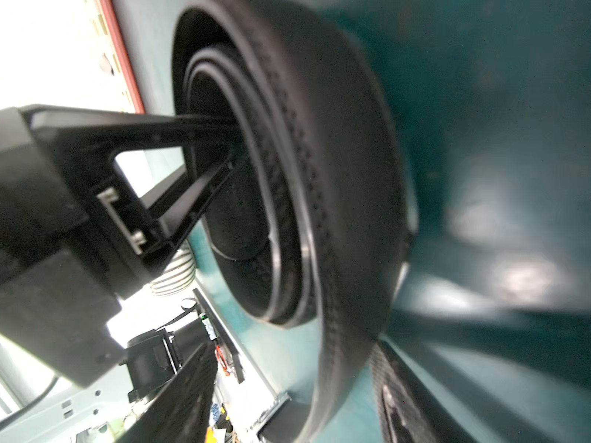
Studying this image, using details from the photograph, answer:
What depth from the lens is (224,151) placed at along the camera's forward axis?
125mm

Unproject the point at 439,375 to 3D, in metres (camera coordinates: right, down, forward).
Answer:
(0.051, 0.052, 0.092)

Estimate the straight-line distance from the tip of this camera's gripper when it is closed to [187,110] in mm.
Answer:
109

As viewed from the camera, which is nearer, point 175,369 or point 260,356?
point 260,356

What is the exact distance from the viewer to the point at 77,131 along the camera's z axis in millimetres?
78

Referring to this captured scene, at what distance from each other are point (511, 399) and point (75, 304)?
0.131m

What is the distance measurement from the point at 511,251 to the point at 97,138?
12.9 centimetres

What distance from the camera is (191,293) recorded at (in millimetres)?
483

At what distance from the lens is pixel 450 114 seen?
0.066m

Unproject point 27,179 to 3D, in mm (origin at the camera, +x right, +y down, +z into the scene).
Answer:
(-69, -10, 60)

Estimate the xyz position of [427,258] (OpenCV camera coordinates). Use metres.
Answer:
(0.042, 0.011, 0.083)

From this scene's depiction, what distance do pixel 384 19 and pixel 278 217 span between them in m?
0.060

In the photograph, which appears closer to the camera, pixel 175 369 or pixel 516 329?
pixel 516 329

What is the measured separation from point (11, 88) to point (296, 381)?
0.665 meters

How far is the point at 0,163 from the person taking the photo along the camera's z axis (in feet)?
0.185

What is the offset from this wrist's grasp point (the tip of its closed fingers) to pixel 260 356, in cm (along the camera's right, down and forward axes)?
(-3.5, 8.6, 17.3)

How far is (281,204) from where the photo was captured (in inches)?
2.61

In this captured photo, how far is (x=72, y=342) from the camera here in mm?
75

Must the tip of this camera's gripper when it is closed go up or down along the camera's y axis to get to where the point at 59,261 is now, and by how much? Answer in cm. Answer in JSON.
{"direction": "up", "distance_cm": 4.0}

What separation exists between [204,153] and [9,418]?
14.13 inches

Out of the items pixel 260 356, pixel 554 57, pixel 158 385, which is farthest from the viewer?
pixel 158 385

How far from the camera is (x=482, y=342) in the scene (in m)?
0.077

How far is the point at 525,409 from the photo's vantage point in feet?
0.243

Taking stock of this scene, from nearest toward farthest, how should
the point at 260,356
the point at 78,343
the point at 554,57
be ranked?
the point at 554,57 → the point at 78,343 → the point at 260,356

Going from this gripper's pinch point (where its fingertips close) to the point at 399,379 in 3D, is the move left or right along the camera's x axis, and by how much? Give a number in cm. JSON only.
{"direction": "right", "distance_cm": 3.4}

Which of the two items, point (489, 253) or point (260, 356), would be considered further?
point (260, 356)
